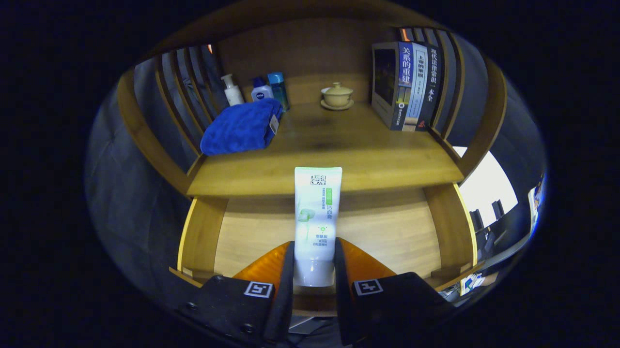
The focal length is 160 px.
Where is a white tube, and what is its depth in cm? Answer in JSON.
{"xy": [317, 217], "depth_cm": 12.7}
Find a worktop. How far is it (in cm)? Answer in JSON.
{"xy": [339, 145], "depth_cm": 29.4}
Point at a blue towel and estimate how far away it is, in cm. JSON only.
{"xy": [240, 126], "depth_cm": 29.0}
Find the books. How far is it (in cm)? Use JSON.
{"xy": [415, 86], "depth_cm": 20.7}
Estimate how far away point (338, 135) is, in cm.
32.0
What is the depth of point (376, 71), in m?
0.295
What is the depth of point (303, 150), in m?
0.296
